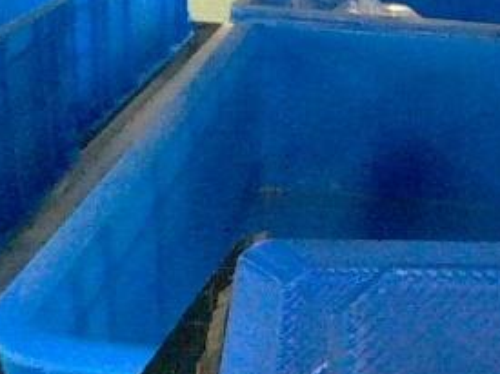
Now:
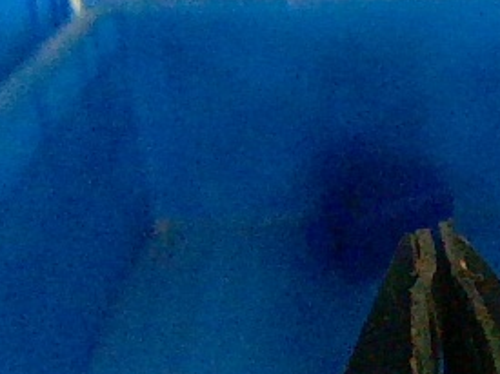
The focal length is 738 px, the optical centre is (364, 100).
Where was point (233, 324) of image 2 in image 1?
hidden
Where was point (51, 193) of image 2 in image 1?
[215, 145]
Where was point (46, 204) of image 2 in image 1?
[212, 152]
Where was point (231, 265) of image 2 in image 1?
[316, 225]
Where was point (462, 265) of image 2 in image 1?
on the gripper
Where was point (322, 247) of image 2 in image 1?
[385, 221]
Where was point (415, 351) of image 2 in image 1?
on the gripper
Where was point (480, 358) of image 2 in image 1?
on the gripper
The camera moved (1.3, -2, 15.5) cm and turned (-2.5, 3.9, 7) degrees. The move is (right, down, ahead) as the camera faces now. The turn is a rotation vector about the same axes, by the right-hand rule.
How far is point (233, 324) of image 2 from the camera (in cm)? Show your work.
Match in image 1: hidden, so can't triangulate
Estimated depth ≈ 41.7 cm
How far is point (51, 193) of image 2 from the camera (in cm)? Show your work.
Match in image 1: (215, 145)
Lens distortion: small
Corrected for the turn = (215, 145) rotated by (2.5, -3.9, -7) degrees = (167, 134)
Parallax in x = 167 - 51 = 116 px
Pixels from centre = 167 - 364 = -197 px
Depth = (focal length · move right - pixels from centre · move ahead) / parallax = (738 · 1.3 - (-197) · 15.5) / 116 = (959.4 - (-3053.5)) / 116 = 4012.9 / 116 = 34.6 cm
